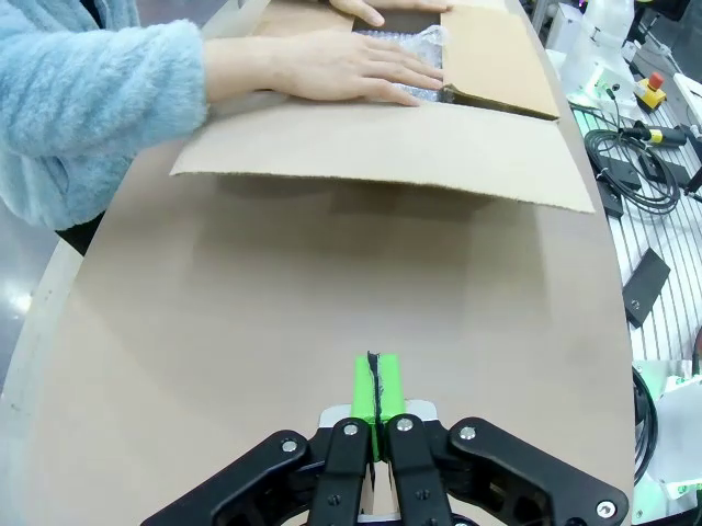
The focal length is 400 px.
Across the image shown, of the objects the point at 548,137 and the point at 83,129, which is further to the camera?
the point at 548,137

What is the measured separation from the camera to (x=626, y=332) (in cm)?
34.2

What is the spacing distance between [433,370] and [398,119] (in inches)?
8.57

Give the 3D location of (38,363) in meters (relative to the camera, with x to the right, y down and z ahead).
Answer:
(-1.222, 0.375, 1.191)

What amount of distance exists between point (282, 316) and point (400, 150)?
17.7 cm

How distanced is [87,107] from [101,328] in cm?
21.5

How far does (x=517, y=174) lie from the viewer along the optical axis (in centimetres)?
28.5

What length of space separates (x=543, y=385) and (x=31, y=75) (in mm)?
517

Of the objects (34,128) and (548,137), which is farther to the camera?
(548,137)

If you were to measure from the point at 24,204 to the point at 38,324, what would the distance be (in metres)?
1.24

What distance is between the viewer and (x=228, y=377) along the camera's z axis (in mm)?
325

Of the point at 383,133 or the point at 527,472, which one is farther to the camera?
the point at 383,133

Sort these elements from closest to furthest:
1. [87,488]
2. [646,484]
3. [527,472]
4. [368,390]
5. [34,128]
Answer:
[527,472] < [368,390] < [34,128] < [87,488] < [646,484]

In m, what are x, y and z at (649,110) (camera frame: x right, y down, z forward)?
(0.779, -0.410, 0.756)

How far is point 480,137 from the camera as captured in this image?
0.31 meters

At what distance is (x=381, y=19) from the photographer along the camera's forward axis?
1.483ft

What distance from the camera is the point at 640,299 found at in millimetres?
500

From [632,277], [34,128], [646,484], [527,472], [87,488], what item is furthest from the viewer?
[632,277]

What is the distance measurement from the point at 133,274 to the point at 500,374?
14.66 inches

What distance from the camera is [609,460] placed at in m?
0.28

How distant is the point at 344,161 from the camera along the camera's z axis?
0.28 metres

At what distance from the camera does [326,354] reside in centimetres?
33.7

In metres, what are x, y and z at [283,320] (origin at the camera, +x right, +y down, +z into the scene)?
(-0.059, 0.047, 0.351)
